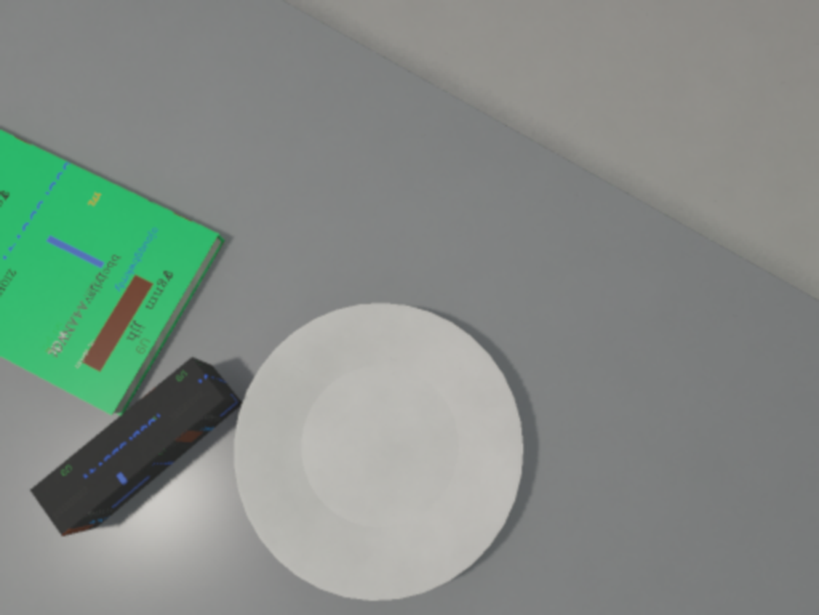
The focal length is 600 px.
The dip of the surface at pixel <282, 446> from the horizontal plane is 24 deg.
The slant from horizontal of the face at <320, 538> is 28 deg.
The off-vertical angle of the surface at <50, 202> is 90 deg.
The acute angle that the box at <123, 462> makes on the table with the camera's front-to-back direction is 52 deg.
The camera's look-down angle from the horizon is 77 deg.
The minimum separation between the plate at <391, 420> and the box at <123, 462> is 7 mm.
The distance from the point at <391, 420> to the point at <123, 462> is 185 mm.
